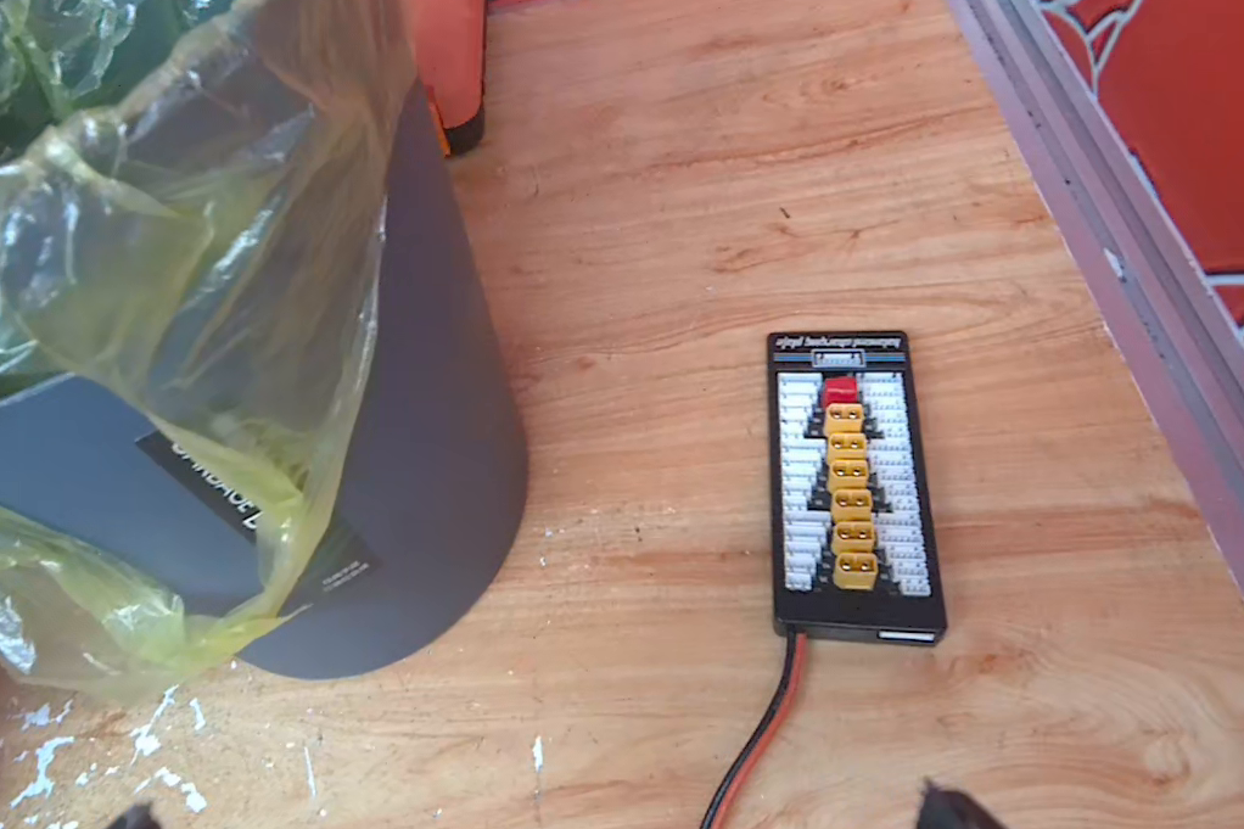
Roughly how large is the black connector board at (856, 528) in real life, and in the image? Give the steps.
Actual span ≈ 14.2 cm
Opposite edges: (851, 333), (860, 639)
Apparent span = √((860 - 851)² + (639 - 333)²) = 306 px
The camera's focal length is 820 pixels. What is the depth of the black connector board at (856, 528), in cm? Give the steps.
Depth = focal length × actual span / apparent span = 820 × 14.2 / 306 = 38.1 cm
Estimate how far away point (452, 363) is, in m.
0.317
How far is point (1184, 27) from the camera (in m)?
0.456
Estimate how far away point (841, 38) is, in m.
0.559
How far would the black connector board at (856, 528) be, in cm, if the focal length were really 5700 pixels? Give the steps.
Depth = focal length × actual span / apparent span = 5700 × 14.2 / 306 = 264.5 cm
